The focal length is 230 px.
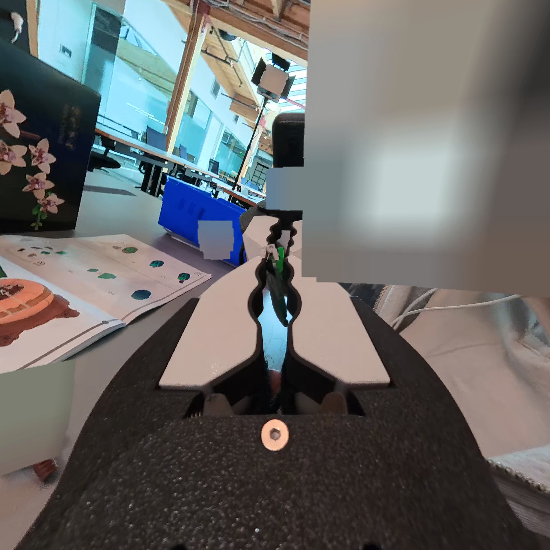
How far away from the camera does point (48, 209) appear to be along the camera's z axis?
302 millimetres

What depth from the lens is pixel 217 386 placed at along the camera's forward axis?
0.210 feet

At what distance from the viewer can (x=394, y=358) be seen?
70 mm

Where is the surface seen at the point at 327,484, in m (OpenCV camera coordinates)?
(0.010, 0.039, 0.043)

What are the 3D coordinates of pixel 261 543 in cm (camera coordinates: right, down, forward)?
(-0.2, 4.3, 3.7)

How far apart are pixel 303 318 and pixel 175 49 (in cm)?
631.5

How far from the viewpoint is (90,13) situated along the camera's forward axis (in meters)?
3.591

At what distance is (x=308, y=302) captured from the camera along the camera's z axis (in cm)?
9.2

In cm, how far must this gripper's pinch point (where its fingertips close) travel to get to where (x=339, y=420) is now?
10.2

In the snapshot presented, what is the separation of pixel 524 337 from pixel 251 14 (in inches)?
195.94

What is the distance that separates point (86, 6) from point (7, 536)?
6.092 meters

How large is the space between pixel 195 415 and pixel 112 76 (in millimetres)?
5935

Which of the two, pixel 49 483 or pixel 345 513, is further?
pixel 49 483

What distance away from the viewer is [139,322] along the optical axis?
23.5 cm

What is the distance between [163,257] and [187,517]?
1.338ft

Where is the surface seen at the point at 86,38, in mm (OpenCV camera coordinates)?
(-3002, -3774, 3678)

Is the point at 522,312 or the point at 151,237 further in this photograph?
the point at 151,237

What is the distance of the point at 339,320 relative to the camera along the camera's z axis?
0.083 meters

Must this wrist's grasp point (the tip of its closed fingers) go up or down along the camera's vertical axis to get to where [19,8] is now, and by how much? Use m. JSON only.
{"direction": "up", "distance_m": 0.329}

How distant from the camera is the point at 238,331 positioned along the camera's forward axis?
80 millimetres

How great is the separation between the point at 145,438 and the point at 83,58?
596.7 cm

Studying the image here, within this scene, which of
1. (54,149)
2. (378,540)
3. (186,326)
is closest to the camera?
(378,540)

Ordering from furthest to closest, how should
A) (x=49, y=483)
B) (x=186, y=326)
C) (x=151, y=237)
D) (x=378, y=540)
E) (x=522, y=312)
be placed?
1. (x=151, y=237)
2. (x=522, y=312)
3. (x=49, y=483)
4. (x=186, y=326)
5. (x=378, y=540)

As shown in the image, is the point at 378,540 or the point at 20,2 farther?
the point at 20,2

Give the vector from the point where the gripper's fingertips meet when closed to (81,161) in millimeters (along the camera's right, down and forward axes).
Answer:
(-261, -145, 168)

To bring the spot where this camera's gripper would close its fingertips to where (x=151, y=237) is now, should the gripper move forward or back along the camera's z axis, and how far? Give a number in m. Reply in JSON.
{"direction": "forward", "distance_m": 0.310}

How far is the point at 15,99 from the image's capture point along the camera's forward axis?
0.741 feet
